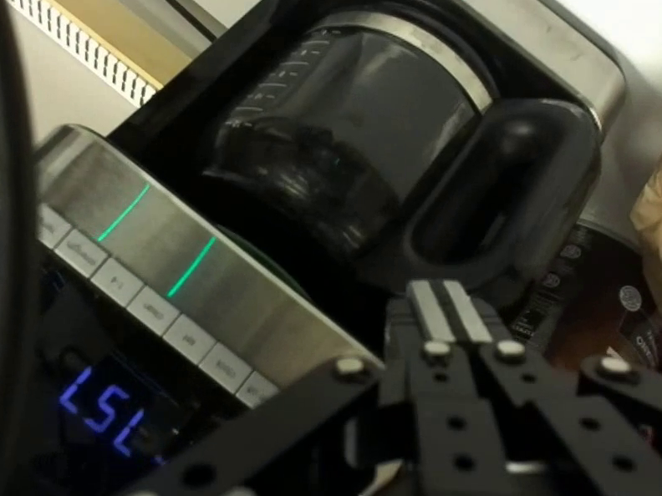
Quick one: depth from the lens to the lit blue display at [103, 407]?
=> 20.2 centimeters
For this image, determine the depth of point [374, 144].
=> 30.6 centimeters
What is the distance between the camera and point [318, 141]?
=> 29.9 centimeters
